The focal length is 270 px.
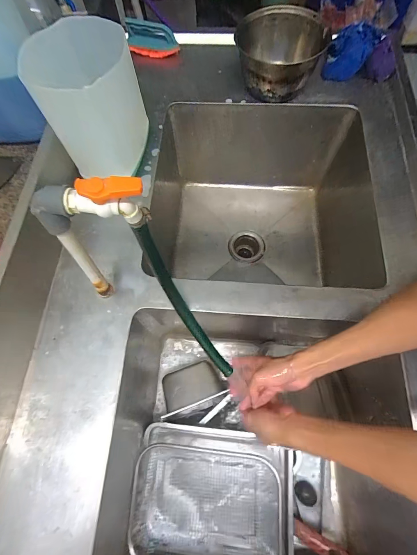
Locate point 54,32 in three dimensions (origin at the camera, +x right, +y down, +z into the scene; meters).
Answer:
(-0.237, -0.378, 0.421)

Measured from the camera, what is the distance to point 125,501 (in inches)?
22.43

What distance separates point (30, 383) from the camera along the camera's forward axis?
444 mm

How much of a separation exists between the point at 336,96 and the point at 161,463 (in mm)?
946

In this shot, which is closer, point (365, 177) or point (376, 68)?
point (376, 68)

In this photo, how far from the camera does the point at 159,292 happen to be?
0.495 m

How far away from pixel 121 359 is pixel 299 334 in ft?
1.533

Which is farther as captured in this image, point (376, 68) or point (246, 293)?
point (376, 68)

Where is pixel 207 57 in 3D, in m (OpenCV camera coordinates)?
(-0.004, -0.589, 0.727)

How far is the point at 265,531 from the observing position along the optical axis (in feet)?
1.829

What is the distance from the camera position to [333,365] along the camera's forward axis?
0.432m

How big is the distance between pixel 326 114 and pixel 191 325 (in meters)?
0.617

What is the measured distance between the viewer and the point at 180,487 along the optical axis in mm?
598

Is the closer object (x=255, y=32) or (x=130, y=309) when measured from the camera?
(x=130, y=309)

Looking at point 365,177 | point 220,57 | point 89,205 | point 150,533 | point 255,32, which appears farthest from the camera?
point 365,177

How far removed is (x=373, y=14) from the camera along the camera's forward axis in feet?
5.801

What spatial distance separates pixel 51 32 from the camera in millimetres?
419

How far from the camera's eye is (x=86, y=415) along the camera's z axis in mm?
428

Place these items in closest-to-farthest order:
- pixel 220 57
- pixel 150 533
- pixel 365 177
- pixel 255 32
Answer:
pixel 150 533
pixel 255 32
pixel 220 57
pixel 365 177

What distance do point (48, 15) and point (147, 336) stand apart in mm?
726

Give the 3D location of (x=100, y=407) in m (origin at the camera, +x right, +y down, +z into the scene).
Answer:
(-0.171, 0.206, 0.430)

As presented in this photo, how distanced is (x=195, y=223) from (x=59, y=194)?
625 mm

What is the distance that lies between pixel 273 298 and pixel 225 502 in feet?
1.518
